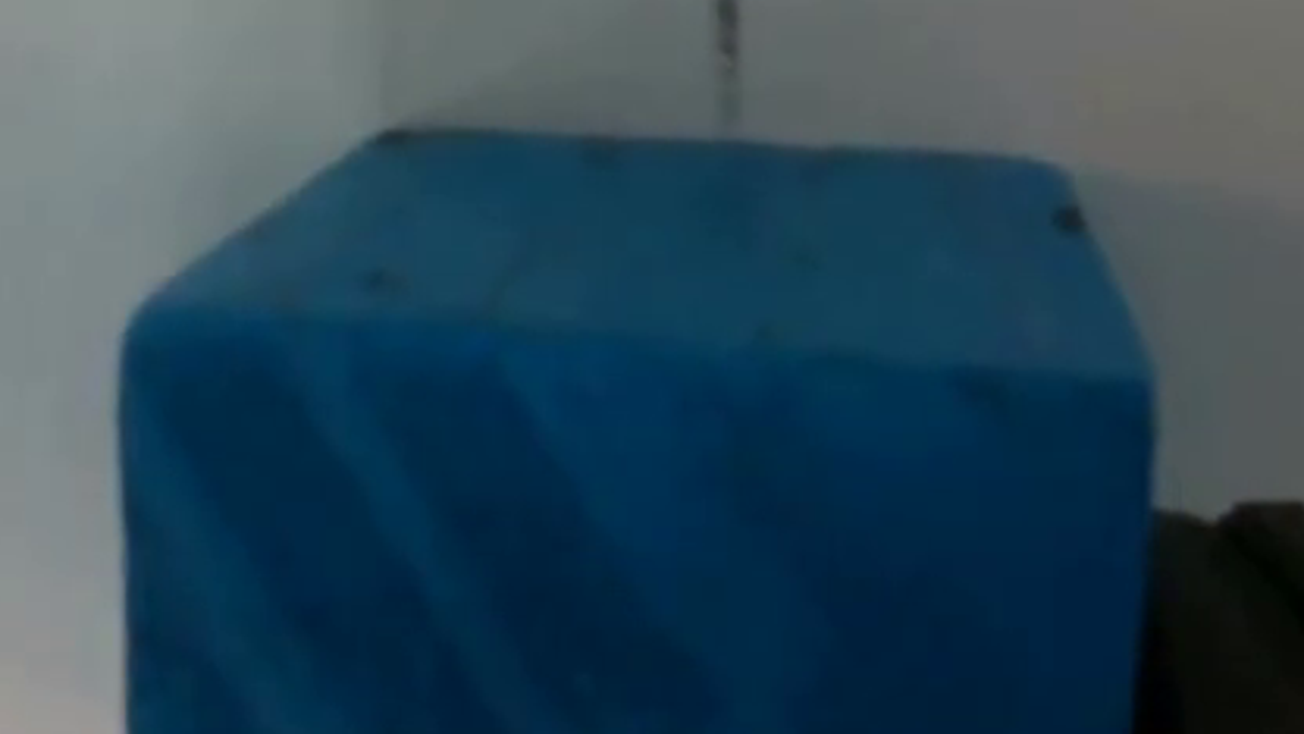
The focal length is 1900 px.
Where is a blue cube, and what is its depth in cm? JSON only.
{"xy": [631, 484], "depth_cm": 9.6}
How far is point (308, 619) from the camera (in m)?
0.100
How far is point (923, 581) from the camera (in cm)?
9.4
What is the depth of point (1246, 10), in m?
0.133
